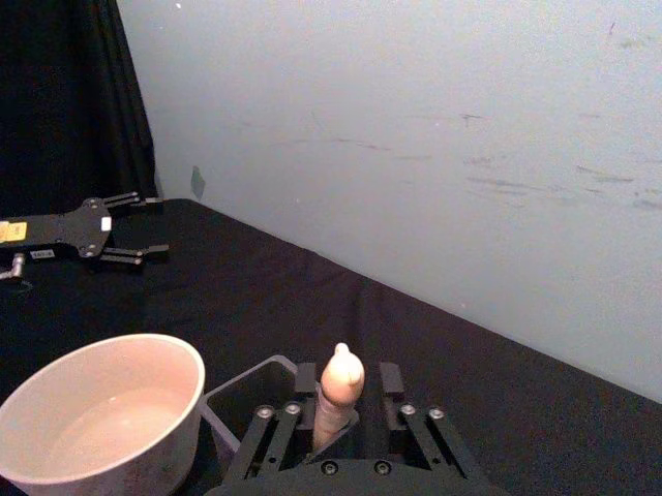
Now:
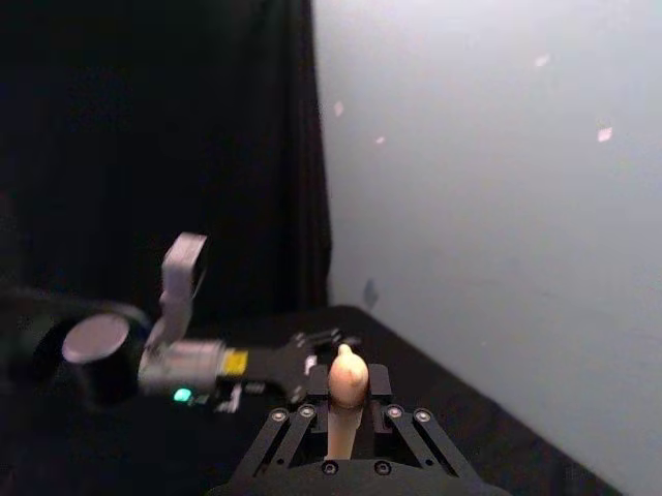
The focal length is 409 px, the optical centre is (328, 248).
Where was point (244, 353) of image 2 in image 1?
[23, 222]
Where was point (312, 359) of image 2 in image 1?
[107, 219]
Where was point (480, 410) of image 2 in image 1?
[297, 259]
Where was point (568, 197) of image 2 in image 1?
[345, 39]
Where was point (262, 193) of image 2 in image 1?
[52, 79]
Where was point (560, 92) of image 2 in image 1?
out of view
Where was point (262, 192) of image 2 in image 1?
[52, 78]
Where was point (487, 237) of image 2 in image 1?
[288, 94]
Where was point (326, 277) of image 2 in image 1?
[152, 175]
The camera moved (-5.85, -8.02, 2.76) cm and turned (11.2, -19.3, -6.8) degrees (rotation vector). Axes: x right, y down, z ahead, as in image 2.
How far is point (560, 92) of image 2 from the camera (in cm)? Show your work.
In image 1: out of view, so can't triangulate
Estimated depth ~ 43.0 cm
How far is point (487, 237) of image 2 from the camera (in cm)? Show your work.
In image 1: (288, 94)
Lens distortion: small
With the camera's turn undone = (288, 94) rotated by (-11.2, 19.3, 6.8) degrees = (440, 182)
Parallax in y = 182 - 237 = -55 px
Pixels from centre = 182 - 248 = -66 px
Depth = (focal length * move down - pixels from centre * move ahead) / parallax = (409 * (-8.02) - (-66) * 2.76) / (-55) = (-3280.18 - (-182.16)) / (-55) = -3098.02 / (-55) = 56.3 cm
